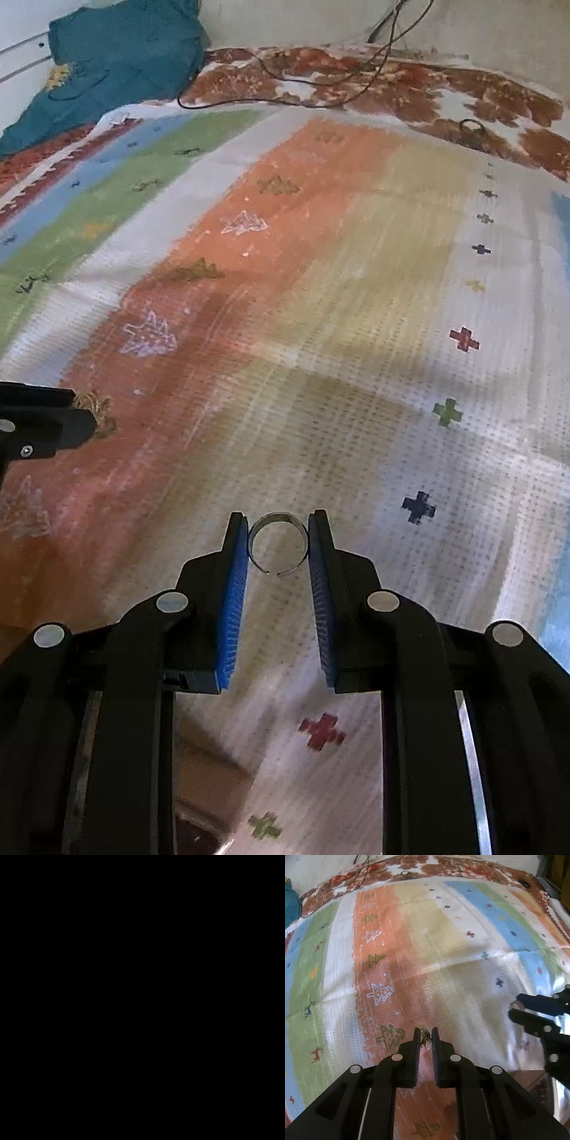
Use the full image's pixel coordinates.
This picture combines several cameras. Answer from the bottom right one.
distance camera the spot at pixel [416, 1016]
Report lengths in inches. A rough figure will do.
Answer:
7 in
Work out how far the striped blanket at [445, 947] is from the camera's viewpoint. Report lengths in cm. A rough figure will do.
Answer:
23 cm
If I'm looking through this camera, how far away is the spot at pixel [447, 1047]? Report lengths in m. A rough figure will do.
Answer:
0.09 m
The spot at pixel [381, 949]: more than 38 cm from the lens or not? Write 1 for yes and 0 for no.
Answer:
0
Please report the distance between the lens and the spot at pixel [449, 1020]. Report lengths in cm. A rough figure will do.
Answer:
18 cm
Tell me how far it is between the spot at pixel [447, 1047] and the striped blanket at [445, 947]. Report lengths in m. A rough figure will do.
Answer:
0.19 m
